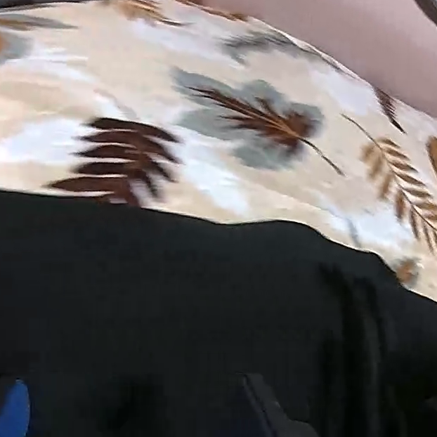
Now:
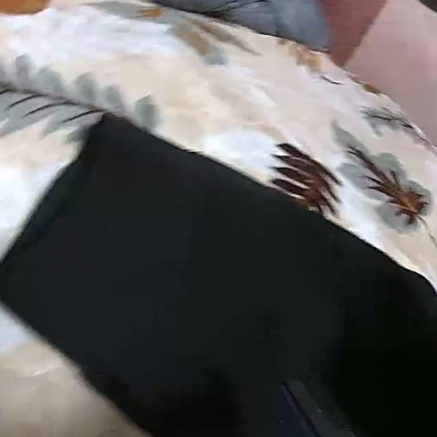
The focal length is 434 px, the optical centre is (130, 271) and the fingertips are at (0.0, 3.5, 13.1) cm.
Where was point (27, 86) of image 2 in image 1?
out of view
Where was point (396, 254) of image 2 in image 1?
[268, 199]
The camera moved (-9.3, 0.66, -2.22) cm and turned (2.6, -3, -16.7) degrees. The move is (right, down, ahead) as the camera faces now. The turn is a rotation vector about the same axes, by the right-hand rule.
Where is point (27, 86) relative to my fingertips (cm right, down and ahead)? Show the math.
Match in image 1: out of view, so can't triangulate
Estimated depth ~ 21.3 cm
Right of the camera ~ -5.5 cm
Down from the camera ~ -9.9 cm
Offset = (right, down, depth) - fingertips = (-5.5, -9.9, 21.3) - (0.0, 3.5, 13.1) = (-5.5, -13.4, 8.2) cm
Is that point where the fingertips would close? no
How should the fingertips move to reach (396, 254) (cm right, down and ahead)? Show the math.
Match in image 1: (268, 199)
Lens distortion: too large to triangulate
Estimated depth ~ 29.1 cm
Right of the camera ~ 20.7 cm
Down from the camera ~ -1.3 cm
Offset = (right, down, depth) - fingertips = (20.7, -1.3, 29.1) - (0.0, 3.5, 13.1) = (20.7, -4.8, 16.0) cm
Is that point where the fingertips would close? no
